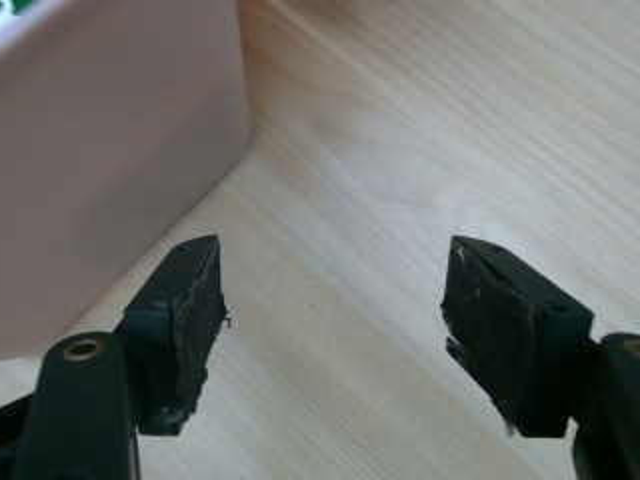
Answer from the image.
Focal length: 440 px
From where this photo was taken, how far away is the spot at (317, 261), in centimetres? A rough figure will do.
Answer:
19 cm
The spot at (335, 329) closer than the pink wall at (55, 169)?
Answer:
No
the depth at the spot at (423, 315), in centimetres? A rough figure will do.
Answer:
19 cm
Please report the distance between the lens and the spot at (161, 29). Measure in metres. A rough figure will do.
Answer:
0.10 m
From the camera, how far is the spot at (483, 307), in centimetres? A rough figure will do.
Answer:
9 cm
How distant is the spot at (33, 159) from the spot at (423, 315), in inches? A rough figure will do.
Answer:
6 in
